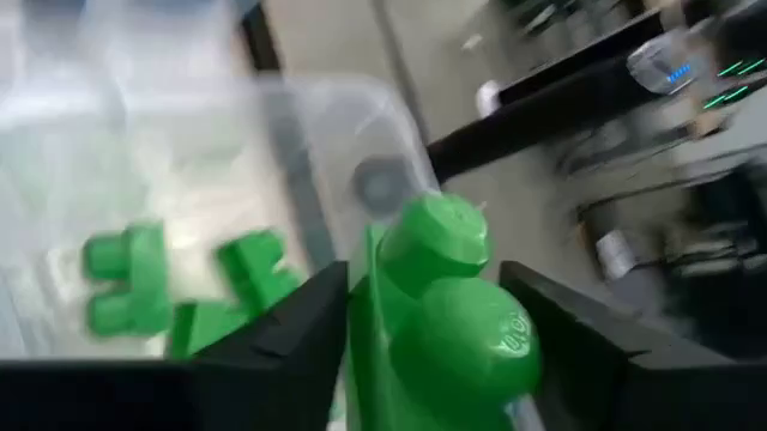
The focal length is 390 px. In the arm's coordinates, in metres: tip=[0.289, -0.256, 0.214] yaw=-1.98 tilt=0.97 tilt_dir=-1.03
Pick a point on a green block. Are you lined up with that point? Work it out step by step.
Green block: at (438, 298)
Where the gripper would land, going straight down: (416, 284)
Error right in the image ~ -0.018 m (measured parallel to the ground, though from here the point appears right of the landing spot)
Error up in the image ~ -0.009 m
Image right, in the arm's axes = (cos(yaw), sin(yaw)) = (cos(-1.98), sin(-1.98)) = (-0.398, -0.917)
Image up, in the arm's axes = (-sin(yaw), cos(yaw)) = (0.917, -0.398)
Move = error right * image right + error up * image up = -0.018 * (-0.398, -0.917) + (-0.009) * (0.917, -0.398) = (-0.001, 0.020) m
New position = tip + move = (0.289, -0.256) + (-0.001, 0.020) = (0.288, -0.236) m
Distance to move = sqrt((-0.001)**2 + 0.020**2) = 0.02002 m
Lined up (within 0.02 m)? 0.02002 >= 0.02, so no
